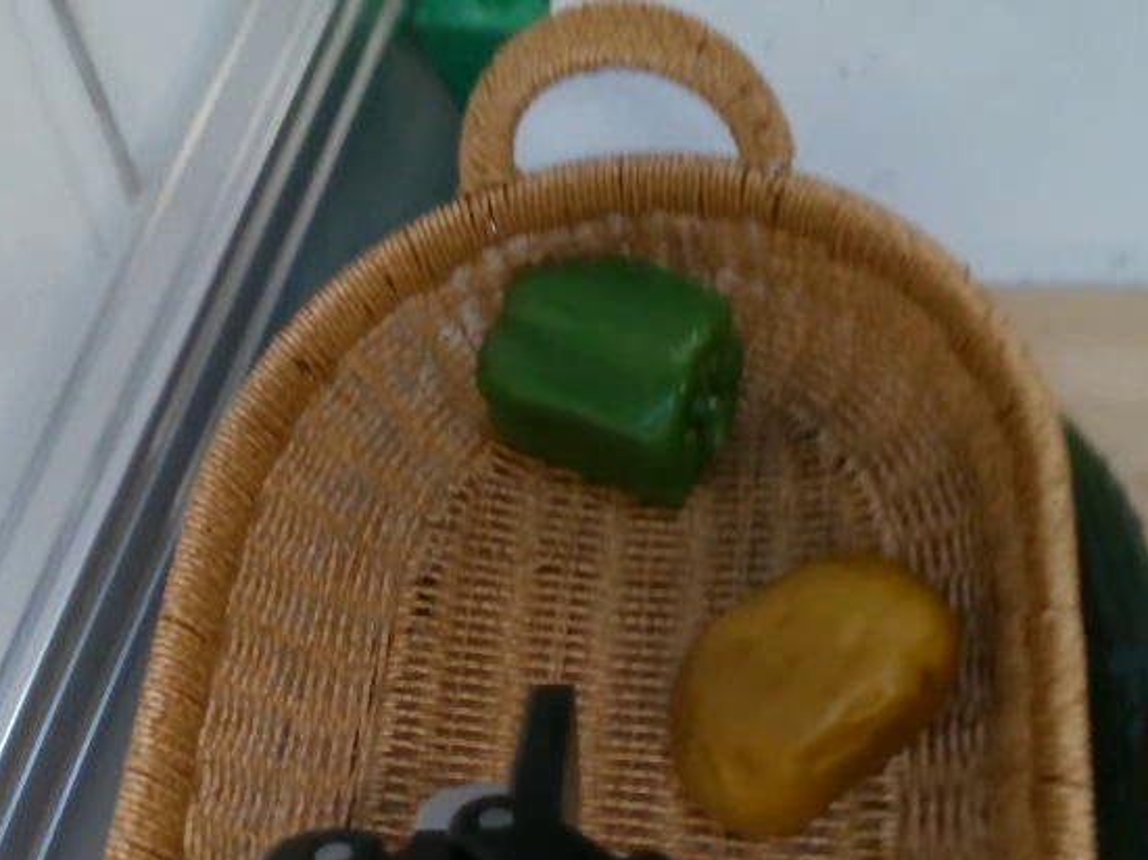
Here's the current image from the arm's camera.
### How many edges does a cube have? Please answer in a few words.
Twelve edges

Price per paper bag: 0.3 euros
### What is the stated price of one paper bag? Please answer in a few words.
0.3 euros

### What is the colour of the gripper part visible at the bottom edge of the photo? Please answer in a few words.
Mostly black

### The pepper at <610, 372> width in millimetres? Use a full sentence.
The estimated width of the pepper at <610, 372> is 86 mm.

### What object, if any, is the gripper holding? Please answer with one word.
Nothing

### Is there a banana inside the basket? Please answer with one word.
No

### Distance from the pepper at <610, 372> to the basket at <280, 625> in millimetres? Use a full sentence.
distance from the basket at <280, 625> to the pepper at <610, 372> is roughly 139 mm

